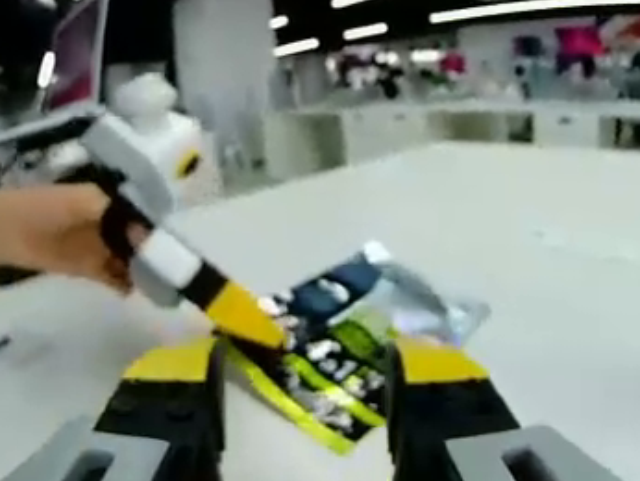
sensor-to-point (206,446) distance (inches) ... 3
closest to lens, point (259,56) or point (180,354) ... point (180,354)
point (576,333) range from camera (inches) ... 8
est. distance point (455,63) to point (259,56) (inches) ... 102
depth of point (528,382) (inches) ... 7
